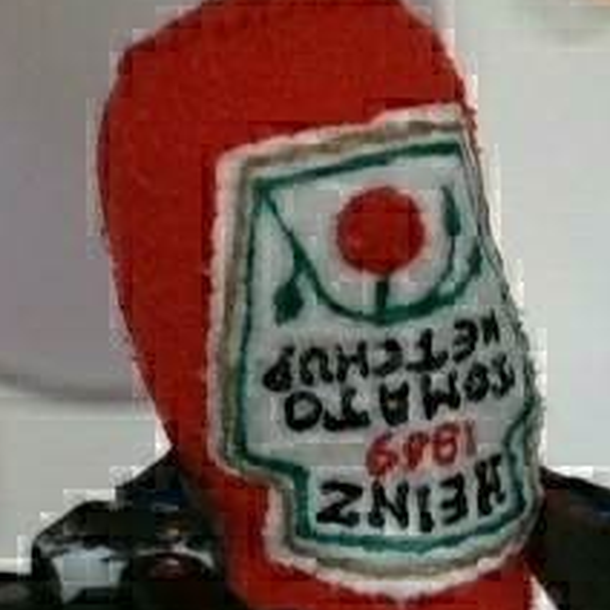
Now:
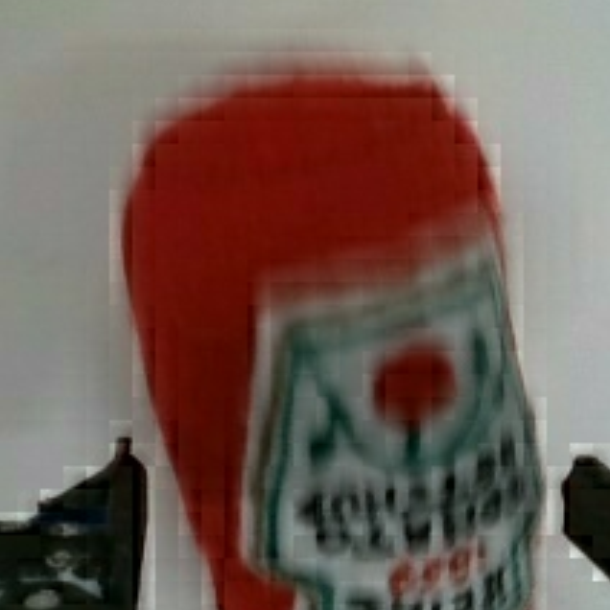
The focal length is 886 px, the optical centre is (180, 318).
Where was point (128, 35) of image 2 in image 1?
out of view
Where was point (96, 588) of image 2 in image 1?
on the gripper
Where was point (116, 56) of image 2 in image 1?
out of view
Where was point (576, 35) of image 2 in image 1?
out of view
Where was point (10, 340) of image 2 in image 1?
out of view
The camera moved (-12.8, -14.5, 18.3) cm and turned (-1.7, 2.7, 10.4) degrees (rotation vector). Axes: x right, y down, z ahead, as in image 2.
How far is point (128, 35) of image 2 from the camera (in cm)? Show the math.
Match in image 1: out of view, so can't triangulate
Depth ~ 18.2 cm
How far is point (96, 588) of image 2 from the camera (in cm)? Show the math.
Match in image 1: it moves with the camera, so can't triangulate
Depth ~ 10.6 cm
